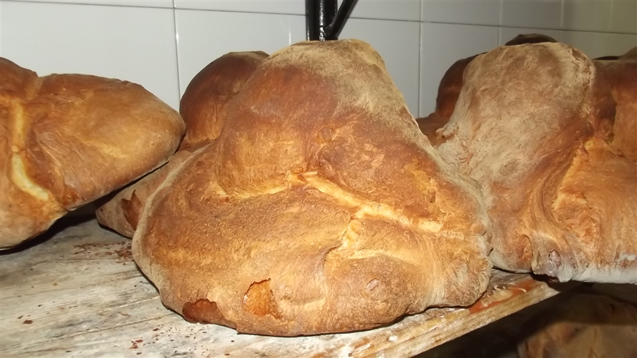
1. Looking at the picture, what's the actual width of the loaf of bread located at (313, 207)?
Somewhere near 340 millimeters.
